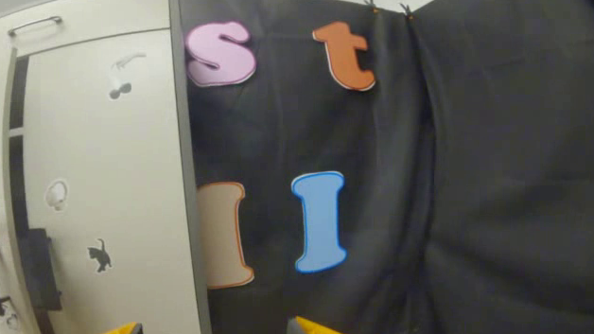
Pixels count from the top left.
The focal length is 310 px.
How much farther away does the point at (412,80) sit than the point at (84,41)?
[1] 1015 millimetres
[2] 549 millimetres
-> [2]
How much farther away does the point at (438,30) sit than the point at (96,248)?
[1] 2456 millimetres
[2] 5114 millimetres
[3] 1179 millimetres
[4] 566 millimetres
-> [4]
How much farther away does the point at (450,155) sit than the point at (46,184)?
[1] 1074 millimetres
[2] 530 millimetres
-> [2]
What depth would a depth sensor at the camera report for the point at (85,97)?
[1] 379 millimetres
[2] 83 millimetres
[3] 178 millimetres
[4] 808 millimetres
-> [1]
